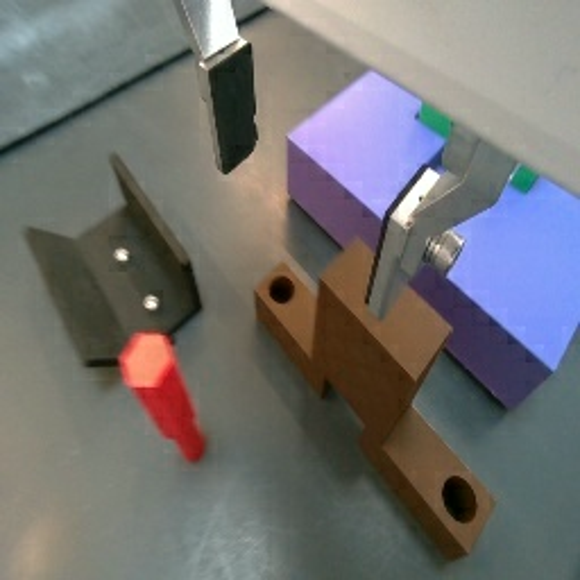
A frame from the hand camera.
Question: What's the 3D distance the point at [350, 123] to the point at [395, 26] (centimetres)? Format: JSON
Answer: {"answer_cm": 25.3}

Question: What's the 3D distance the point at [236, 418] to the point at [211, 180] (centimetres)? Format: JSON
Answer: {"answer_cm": 19.0}

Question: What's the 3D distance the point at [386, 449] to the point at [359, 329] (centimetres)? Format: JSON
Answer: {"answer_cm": 7.4}

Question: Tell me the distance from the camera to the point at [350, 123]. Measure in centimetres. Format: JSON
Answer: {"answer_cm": 31.1}

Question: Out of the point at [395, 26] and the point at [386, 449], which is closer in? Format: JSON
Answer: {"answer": "point at [395, 26]"}

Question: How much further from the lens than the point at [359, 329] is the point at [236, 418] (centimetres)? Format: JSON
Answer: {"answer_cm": 7.7}

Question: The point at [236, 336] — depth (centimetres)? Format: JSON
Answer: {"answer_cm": 27.9}

